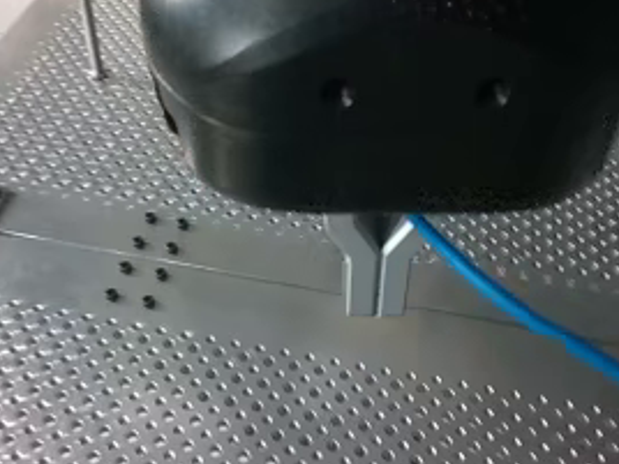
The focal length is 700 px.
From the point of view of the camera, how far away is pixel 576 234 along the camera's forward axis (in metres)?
0.649

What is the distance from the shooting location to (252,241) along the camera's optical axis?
62.3 centimetres

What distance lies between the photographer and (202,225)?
0.633m

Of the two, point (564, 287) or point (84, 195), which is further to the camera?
point (84, 195)

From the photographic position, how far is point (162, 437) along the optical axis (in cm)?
49.1

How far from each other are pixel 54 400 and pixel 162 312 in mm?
104

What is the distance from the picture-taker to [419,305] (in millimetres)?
583

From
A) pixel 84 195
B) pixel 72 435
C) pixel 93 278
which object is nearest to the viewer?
pixel 72 435

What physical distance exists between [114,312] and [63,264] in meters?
0.070

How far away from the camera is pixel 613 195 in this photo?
69.0 centimetres

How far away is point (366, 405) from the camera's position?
519 mm

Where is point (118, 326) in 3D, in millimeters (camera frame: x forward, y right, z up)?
(552, -150, -75)

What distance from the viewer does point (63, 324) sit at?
55.1 cm

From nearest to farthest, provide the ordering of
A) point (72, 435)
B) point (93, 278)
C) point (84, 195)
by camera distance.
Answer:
point (72, 435), point (93, 278), point (84, 195)

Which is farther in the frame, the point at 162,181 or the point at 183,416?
the point at 162,181

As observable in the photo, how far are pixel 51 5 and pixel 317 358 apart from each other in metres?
0.585

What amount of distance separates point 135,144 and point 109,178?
0.053 metres

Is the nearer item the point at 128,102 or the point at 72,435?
the point at 72,435

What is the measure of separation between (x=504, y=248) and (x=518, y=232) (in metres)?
0.027

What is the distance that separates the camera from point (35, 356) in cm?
52.9

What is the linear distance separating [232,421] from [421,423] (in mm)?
138

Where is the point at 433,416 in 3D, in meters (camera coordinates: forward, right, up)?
(0.511, 0.091, -0.136)

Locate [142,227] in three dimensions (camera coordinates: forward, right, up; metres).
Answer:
(0.626, -0.148, 0.004)
